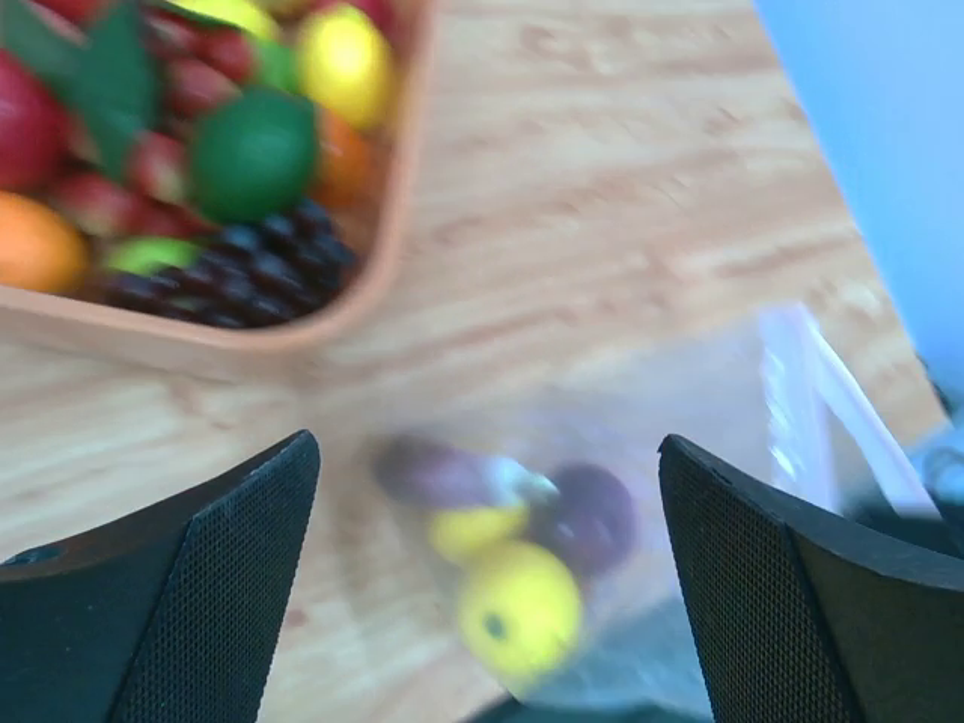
Should a rope on the red apple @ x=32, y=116 be pulled leftwards to centre it in the frame? Answer: no
Taking image rows numbered from the top, is the row of the red apple minus the row of the round yellow fruit @ x=520, y=601 negative or positive? Answer: negative
A mislabeled point sits on the round yellow fruit @ x=520, y=601 although it was supposed to mark the red apple. Is the mistake an offset to the right or left? Answer: right
